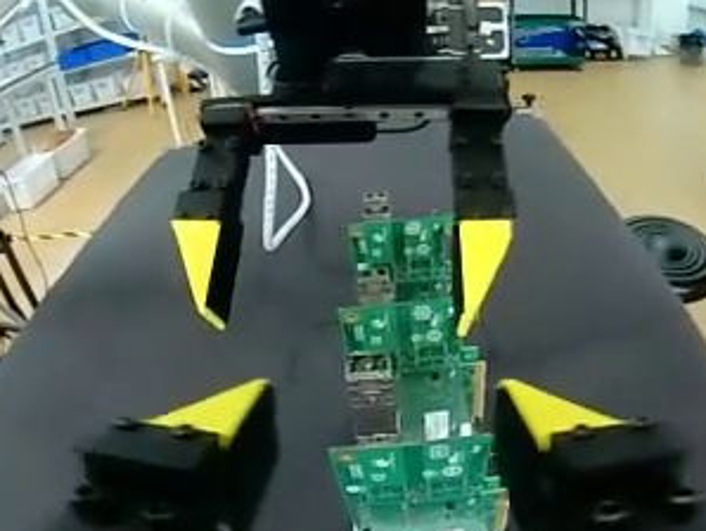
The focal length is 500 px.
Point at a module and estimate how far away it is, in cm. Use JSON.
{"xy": [425, 496], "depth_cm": 17.6}
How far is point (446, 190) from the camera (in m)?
0.626
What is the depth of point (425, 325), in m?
0.229
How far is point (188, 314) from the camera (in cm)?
45.2
